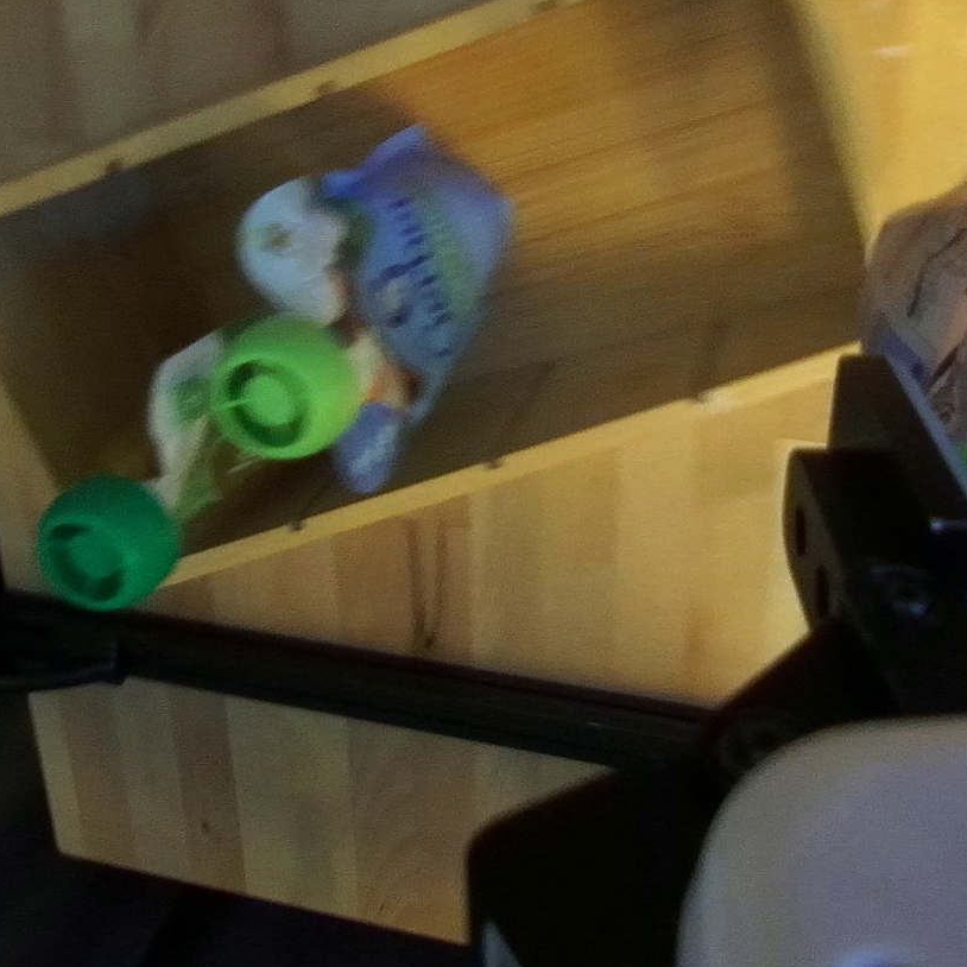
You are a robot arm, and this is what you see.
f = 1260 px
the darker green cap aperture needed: 1.4 inches.
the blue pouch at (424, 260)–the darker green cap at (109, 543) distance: 4.6 inches.
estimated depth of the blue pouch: 14.1 inches.
